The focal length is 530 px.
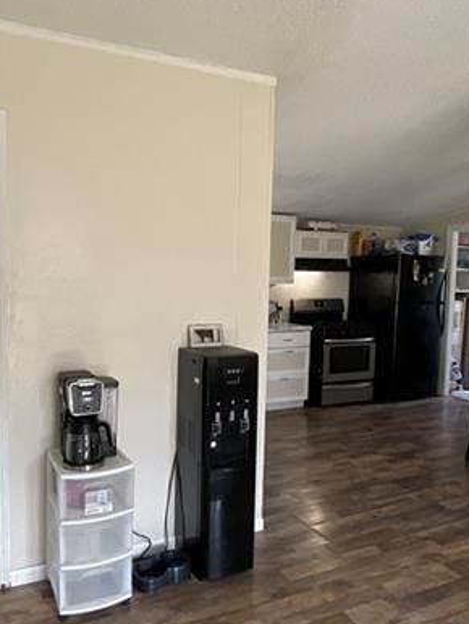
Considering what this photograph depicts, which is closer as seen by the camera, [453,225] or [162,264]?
[162,264]

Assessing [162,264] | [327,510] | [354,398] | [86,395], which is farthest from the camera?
[354,398]

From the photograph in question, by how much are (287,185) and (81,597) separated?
371 centimetres

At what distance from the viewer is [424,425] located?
205 inches

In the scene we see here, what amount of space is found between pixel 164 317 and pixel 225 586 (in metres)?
1.30

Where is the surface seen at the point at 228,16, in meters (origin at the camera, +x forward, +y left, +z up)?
(2.28, 0.04, 1.26)

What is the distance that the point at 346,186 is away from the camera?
16.3 feet

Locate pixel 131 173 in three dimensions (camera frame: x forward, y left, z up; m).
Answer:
(2.44, 0.49, 0.64)

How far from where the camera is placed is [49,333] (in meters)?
2.31

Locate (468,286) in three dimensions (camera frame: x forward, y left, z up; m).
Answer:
(6.81, -2.86, 0.30)

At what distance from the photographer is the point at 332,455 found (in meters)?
4.27

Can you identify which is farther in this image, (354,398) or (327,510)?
(354,398)

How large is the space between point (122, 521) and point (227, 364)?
82cm

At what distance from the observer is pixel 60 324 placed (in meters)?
2.33

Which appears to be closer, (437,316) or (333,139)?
(333,139)

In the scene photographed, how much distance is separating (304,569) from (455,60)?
2.76 m

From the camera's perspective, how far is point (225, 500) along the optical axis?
2.44m

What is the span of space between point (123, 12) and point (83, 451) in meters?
1.83

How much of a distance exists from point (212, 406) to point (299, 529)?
3.68 ft

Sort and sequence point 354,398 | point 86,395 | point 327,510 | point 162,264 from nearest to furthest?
point 86,395
point 162,264
point 327,510
point 354,398

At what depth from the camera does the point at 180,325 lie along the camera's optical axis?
8.67 ft

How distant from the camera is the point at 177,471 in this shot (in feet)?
8.65

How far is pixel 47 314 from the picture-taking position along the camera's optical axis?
2.30 m
